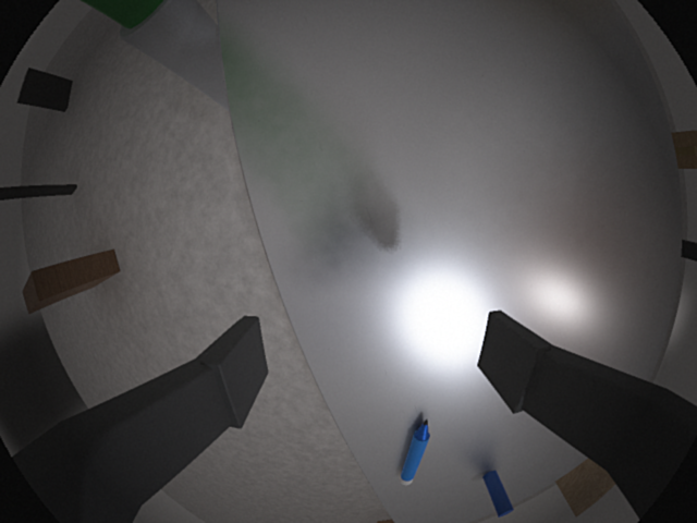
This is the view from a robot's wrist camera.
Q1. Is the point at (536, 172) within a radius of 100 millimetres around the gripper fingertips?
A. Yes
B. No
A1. B

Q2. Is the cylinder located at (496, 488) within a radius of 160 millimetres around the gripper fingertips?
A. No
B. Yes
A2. A

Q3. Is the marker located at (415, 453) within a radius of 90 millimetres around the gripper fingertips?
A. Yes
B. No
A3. B

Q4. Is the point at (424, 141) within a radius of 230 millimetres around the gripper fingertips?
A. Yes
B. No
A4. A

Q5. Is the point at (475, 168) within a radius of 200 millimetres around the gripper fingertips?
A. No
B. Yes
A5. B

